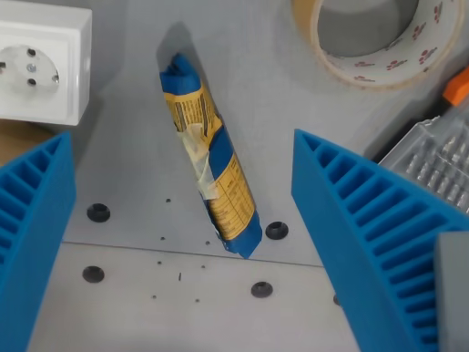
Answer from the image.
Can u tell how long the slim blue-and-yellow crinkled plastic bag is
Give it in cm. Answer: Roughly 15.4 cm
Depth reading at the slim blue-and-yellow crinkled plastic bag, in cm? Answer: Roughly 37.6 cm
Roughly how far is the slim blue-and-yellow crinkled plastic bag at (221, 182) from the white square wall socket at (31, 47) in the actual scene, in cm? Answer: Roughly 15.2 cm
